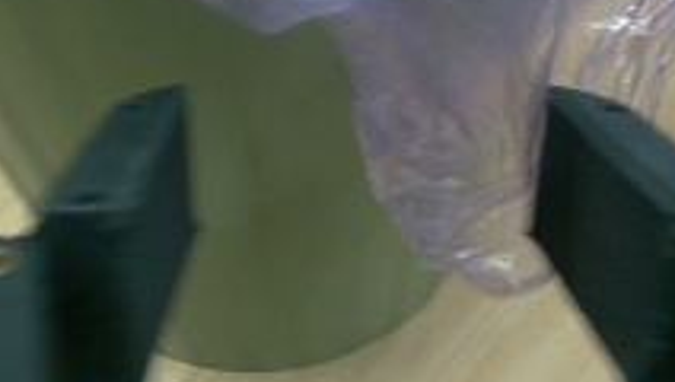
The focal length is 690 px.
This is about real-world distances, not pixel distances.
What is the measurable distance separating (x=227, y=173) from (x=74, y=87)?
3.9 centimetres

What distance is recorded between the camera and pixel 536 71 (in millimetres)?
103

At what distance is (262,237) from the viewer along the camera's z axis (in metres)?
0.177

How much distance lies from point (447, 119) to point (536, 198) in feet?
0.058

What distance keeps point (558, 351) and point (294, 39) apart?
0.539 ft

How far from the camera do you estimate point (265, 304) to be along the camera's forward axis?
20.2 cm

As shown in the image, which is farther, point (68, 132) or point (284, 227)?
point (284, 227)

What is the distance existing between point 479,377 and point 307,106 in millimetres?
130

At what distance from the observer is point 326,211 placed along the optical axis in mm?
177

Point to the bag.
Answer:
(466,144)

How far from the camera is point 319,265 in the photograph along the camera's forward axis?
7.62 inches

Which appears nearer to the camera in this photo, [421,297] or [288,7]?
[288,7]

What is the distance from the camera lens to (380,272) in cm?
21.1

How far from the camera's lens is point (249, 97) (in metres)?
0.133

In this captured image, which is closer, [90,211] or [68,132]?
[90,211]

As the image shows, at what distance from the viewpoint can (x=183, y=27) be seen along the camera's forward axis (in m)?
0.112

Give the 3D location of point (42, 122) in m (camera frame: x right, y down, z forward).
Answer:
(-0.065, -0.015, 0.150)

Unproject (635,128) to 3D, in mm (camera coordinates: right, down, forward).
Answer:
(38, -8, 90)
